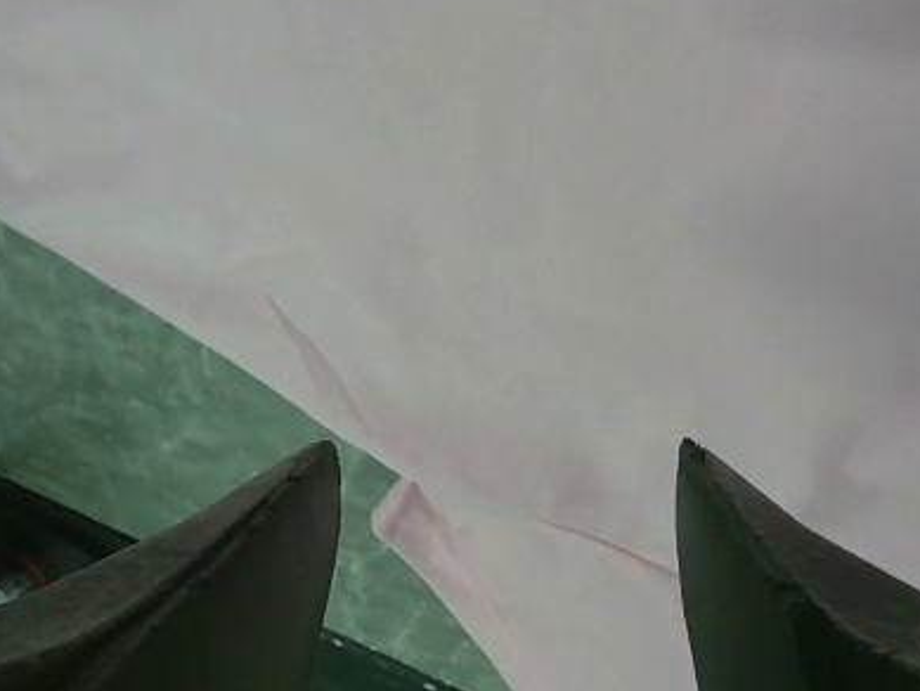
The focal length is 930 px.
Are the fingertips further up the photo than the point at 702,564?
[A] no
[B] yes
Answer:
[B] yes
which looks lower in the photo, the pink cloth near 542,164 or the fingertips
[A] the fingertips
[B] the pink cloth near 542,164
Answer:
[A] the fingertips
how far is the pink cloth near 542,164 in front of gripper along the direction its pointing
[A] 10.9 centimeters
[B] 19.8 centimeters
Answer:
[A] 10.9 centimeters
